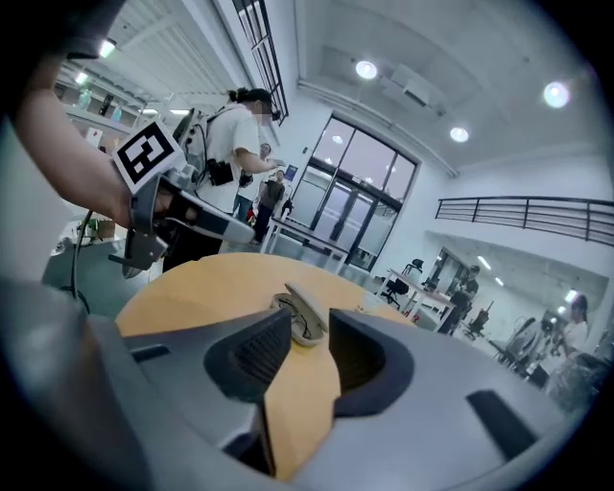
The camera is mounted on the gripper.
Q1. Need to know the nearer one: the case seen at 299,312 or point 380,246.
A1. The case seen at 299,312, I think.

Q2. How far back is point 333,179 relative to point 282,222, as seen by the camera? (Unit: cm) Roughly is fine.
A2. Roughly 227 centimeters.

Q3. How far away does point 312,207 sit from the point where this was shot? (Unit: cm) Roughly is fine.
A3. 450 centimeters from the camera.

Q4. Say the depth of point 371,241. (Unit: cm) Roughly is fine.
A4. It's roughly 460 centimeters from the lens.

